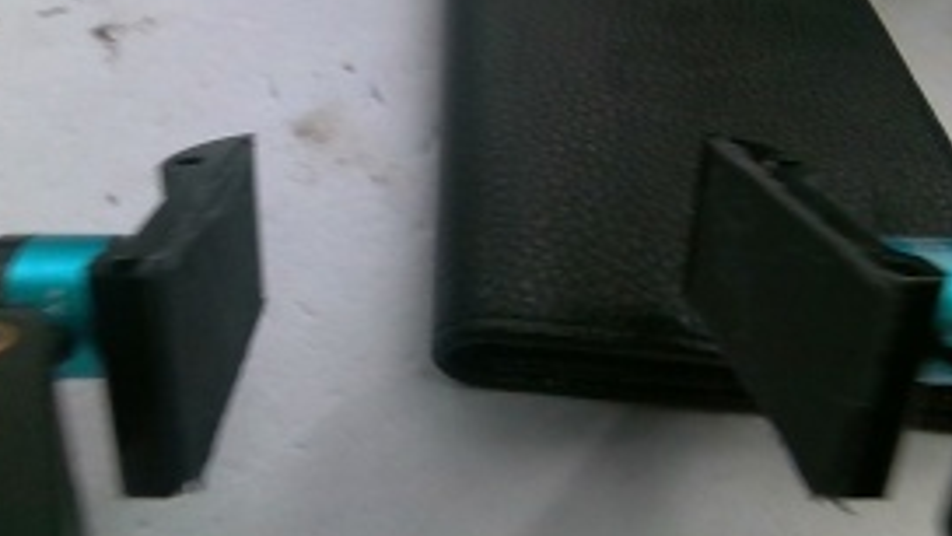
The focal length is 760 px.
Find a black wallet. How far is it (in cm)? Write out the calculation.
Location: (663, 22)
Edges: (450, 79), (922, 94)
Size in the image = √((922 - 450)² + (94 - 79)²) = 472 px
True size ≈ 8.9 cm
Distance = focal length × true size / size in the image = 760 × 8.9 / 472 = 14.3 cm
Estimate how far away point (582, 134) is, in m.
0.12
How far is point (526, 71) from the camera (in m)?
0.13
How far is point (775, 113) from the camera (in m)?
0.13
